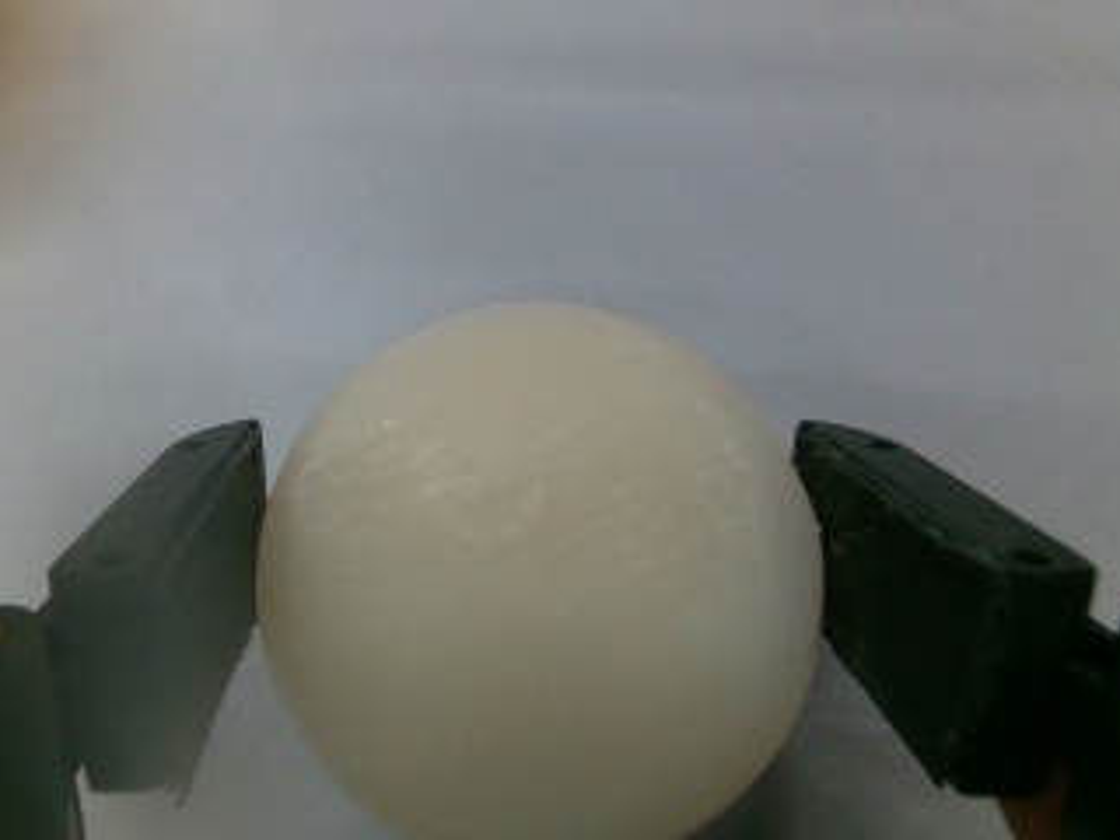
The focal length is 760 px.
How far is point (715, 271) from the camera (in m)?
0.132
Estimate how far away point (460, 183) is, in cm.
14.4
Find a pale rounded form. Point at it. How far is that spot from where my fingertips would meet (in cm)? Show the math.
Where the fingertips would meet: pixel (517, 463), depth: about 11.2 cm
Pale rounded form: pixel (537, 575), depth: about 6.9 cm
Ahead = object depth - fingertip depth = 6.9 - 11.2 = -4.3 cm
Right of the fingertips: about -0.2 cm
Down from the fingertips: about 0.8 cm
Distance = sqrt(ahead^2 + right^2 + down^2) = sqrt((-4.3)^2 + (-0.2)^2 + 0.8^2) = 4.4 cm
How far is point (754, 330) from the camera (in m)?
0.128
